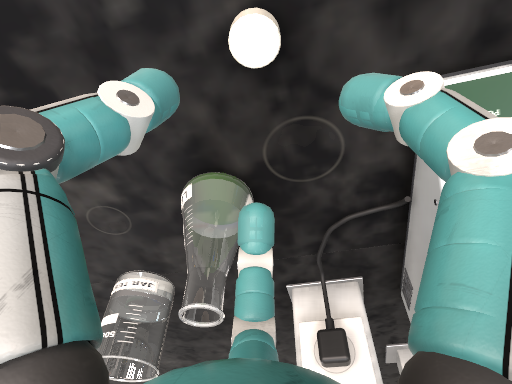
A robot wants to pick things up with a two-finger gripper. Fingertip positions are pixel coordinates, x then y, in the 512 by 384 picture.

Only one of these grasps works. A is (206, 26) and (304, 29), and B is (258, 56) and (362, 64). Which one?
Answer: A

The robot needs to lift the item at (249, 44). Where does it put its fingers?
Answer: [[215, 33], [294, 38]]

